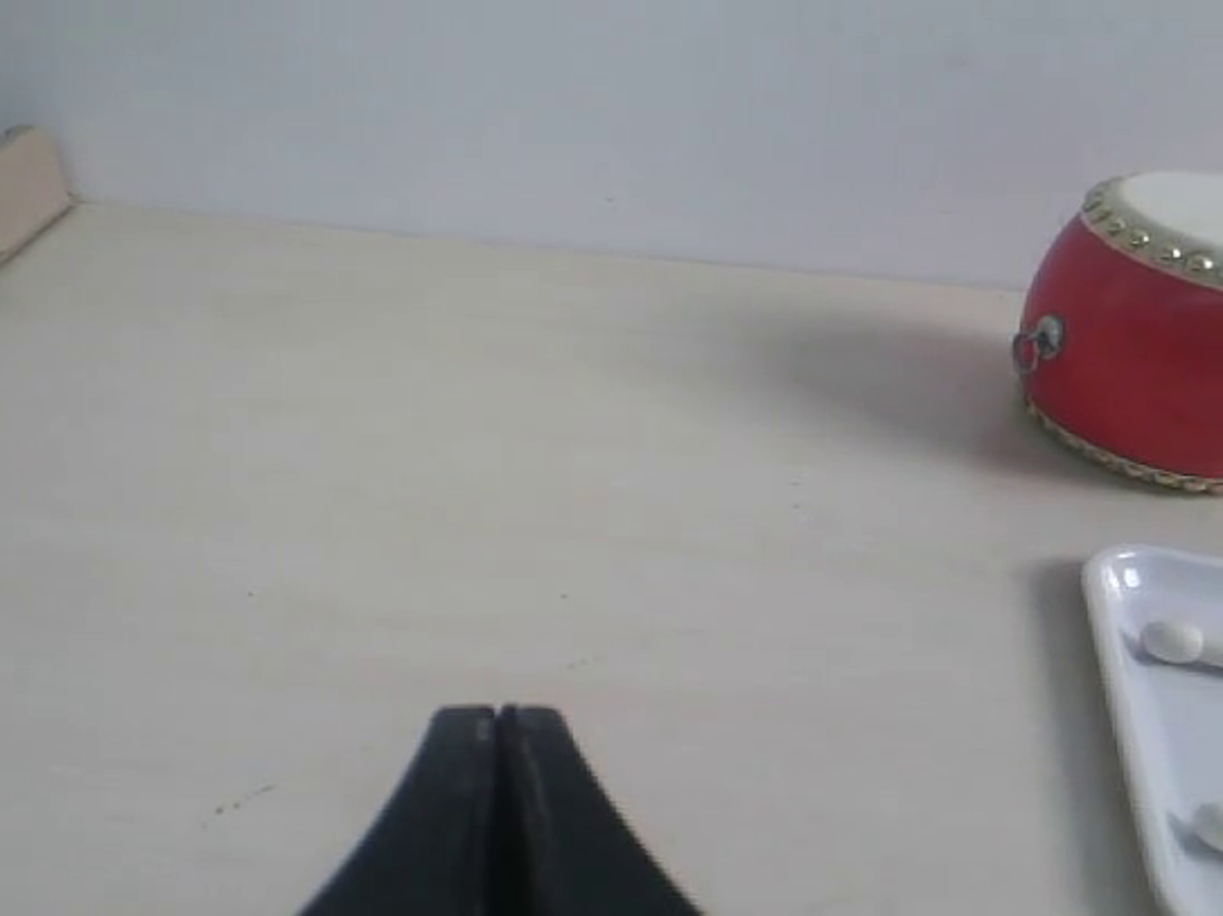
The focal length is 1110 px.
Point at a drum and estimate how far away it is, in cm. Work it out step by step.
Pixel: (1120, 339)
Edges: (1118, 179), (1118, 470)
Apparent size = 470 − 179 = 291 px
Real size ≈ 12.8 cm
Distance from the camera = focal length × real size ÷ apparent size = 1110 × 12.8 ÷ 291 = 48.8 cm
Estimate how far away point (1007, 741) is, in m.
0.362
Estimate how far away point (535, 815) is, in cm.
9.2
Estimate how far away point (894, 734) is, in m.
0.363
